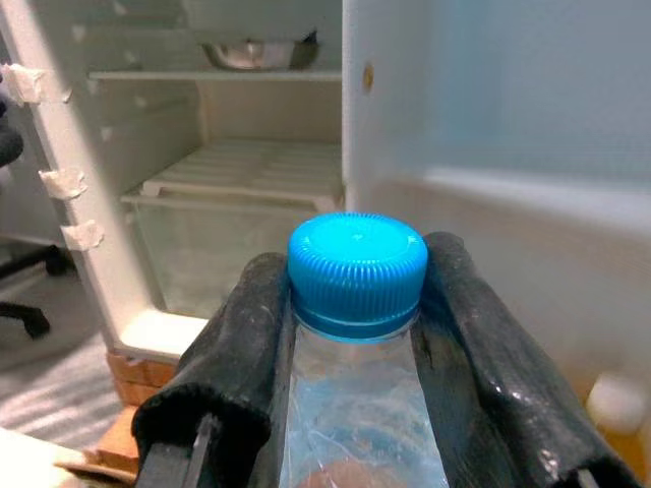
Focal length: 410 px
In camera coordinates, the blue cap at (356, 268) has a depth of 3 in.
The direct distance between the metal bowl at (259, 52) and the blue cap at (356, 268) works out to 18 in.
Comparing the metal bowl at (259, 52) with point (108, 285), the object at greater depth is point (108, 285).
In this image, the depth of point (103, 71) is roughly 22 in.
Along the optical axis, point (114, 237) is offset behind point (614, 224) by 17 in.
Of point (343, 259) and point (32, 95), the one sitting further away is point (32, 95).
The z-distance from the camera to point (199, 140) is 32 in.
